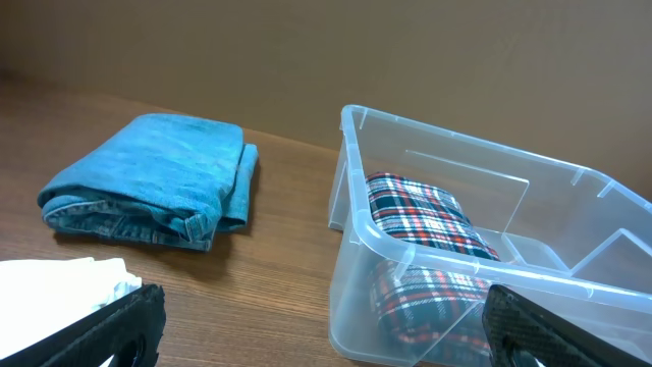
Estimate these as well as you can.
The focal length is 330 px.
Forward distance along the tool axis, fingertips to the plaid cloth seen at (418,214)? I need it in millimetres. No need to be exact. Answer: 243mm
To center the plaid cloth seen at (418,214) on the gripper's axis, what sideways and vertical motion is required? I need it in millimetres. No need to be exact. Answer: right 100mm and down 118mm
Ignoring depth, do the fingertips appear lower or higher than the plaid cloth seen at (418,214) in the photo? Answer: lower
